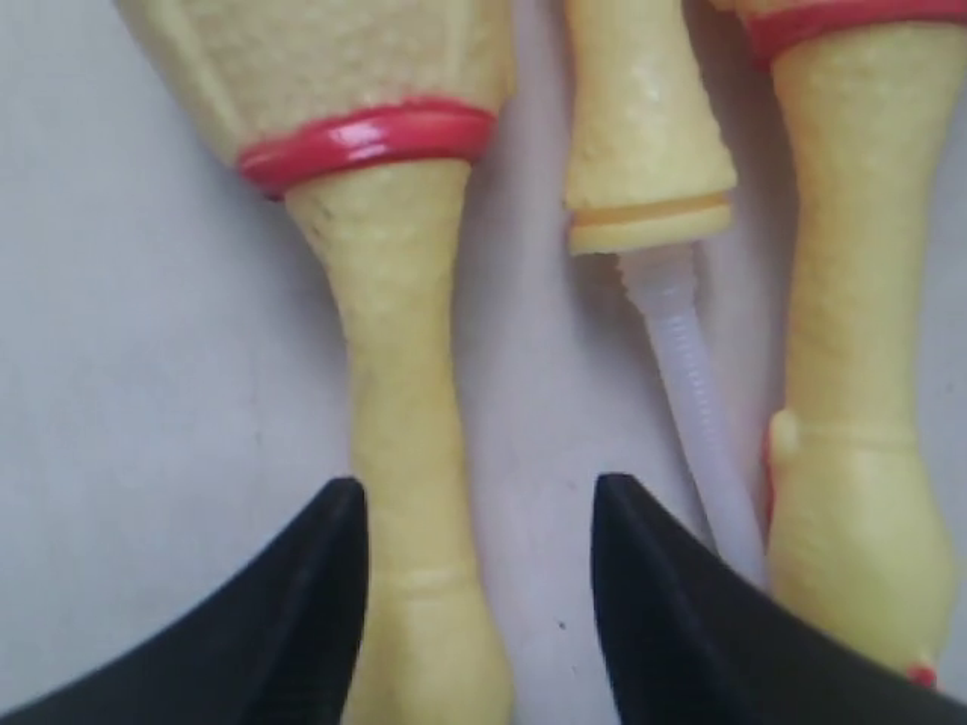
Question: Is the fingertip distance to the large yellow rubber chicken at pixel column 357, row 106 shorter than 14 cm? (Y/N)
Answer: Y

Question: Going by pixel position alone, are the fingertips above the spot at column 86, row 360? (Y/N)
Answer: N

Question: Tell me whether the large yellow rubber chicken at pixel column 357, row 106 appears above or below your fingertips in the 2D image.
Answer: above

